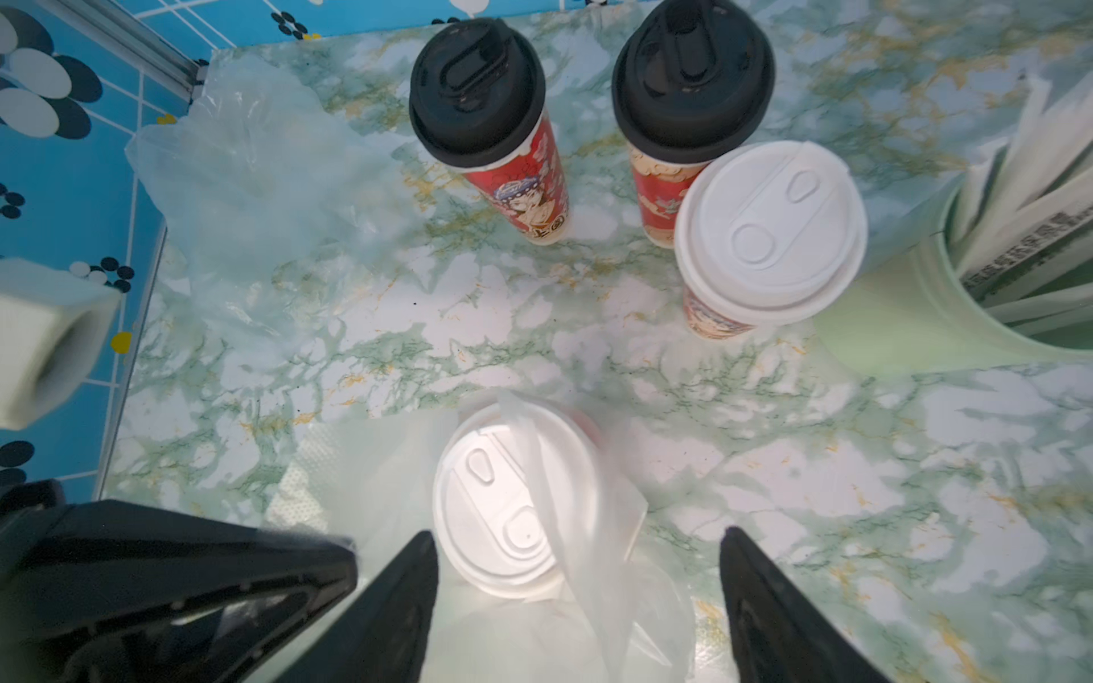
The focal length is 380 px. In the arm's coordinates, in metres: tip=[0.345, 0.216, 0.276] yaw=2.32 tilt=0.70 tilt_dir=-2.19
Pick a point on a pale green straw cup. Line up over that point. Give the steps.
Pale green straw cup: pixel (923, 319)
Going straight down, the gripper lands at: (601, 490)
Error right in the image: about 0.183 m
Error up in the image: about 0.087 m
Image right, in the arm's axes = (cos(yaw), sin(yaw)) = (cos(2.32), sin(2.32)) = (-0.681, 0.732)
Image up, in the arm's axes = (-sin(yaw), cos(yaw)) = (-0.732, -0.681)
Move = error right * image right + error up * image up = 0.183 * (-0.681, 0.732) + 0.087 * (-0.732, -0.681) = (-0.188, 0.075) m
Goal = tip + move = (0.345, 0.216) + (-0.188, 0.075) = (0.157, 0.291) m
Distance to move = sqrt((-0.188)^2 + 0.075^2) = 0.202 m
Lined up before the move (within 0.02 m)? 0.202 >= 0.02, so no
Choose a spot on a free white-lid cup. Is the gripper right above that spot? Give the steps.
Free white-lid cup: pixel (769, 231)
Going straight down, the gripper lands at: (601, 490)
Error right in the image: about 0.084 m
Error up in the image: about 0.117 m
Image right, in the arm's axes = (cos(yaw), sin(yaw)) = (cos(2.32), sin(2.32)) = (-0.681, 0.732)
Image up, in the arm's axes = (-sin(yaw), cos(yaw)) = (-0.732, -0.681)
Move = error right * image right + error up * image up = 0.084 * (-0.681, 0.732) + 0.117 * (-0.732, -0.681) = (-0.143, -0.018) m
Goal = tip + move = (0.345, 0.216) + (-0.143, -0.018) = (0.202, 0.198) m
Distance to move = sqrt((-0.143)^2 + (-0.018)^2) = 0.144 m
Lined up (within 0.02 m)? 0.144 >= 0.02, so no
